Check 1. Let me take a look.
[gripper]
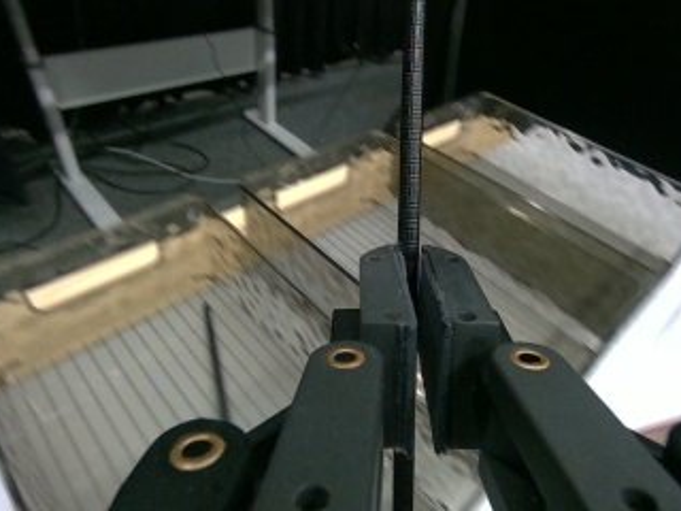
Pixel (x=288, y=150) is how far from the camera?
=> 1.882 metres.
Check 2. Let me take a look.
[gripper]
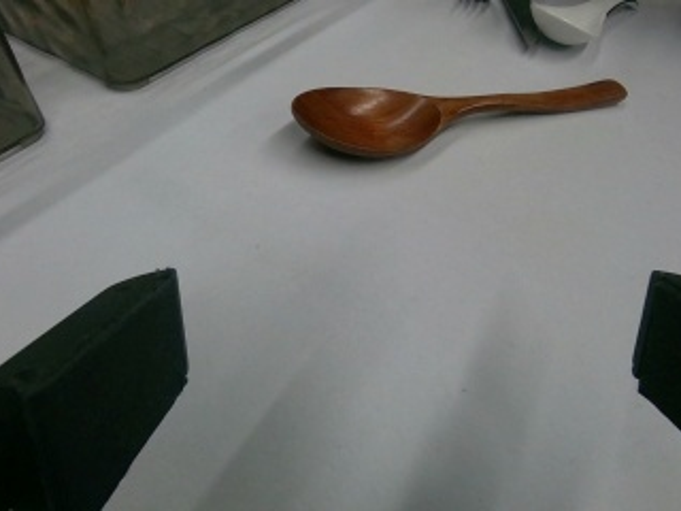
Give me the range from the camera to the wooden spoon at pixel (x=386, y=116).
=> 0.193 metres.
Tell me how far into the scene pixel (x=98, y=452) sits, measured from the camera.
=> 0.064 metres.
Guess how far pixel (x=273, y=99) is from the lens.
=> 0.215 metres.
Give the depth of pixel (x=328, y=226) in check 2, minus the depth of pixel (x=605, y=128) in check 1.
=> -0.737 metres.
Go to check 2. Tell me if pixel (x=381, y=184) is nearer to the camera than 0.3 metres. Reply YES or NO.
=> YES.
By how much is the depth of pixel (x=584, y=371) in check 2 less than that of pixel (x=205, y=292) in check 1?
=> 0.222 metres.
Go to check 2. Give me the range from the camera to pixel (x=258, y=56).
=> 0.236 metres.
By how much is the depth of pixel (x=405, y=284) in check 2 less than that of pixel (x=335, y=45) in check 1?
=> 2.316 metres.
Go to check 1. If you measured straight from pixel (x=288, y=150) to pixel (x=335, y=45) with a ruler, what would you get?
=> 0.932 metres.
